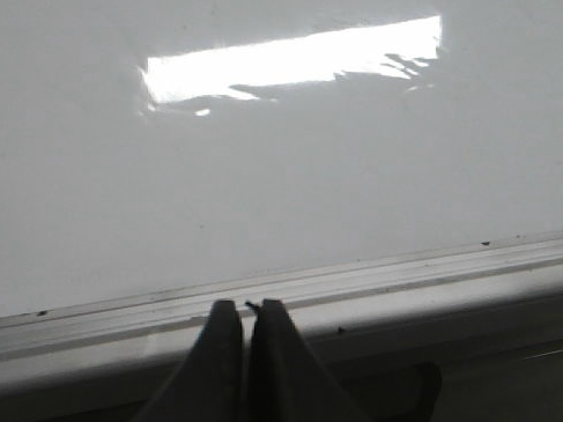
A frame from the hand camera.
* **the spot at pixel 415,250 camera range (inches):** 7
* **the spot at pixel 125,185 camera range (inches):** 6
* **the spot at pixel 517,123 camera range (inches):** 8
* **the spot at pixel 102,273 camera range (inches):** 6
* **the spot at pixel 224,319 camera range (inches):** 4
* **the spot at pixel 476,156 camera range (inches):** 8
